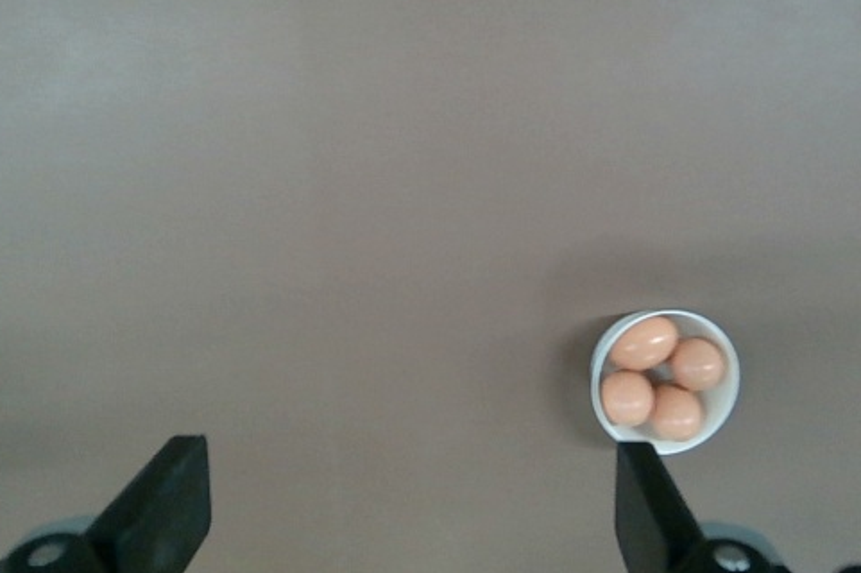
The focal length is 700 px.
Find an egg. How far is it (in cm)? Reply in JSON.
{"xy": [625, 389], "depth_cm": 53.8}
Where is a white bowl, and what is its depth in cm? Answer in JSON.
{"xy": [720, 398], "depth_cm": 55.8}
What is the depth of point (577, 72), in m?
0.56
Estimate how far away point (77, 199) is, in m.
0.53
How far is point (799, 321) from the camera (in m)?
0.59
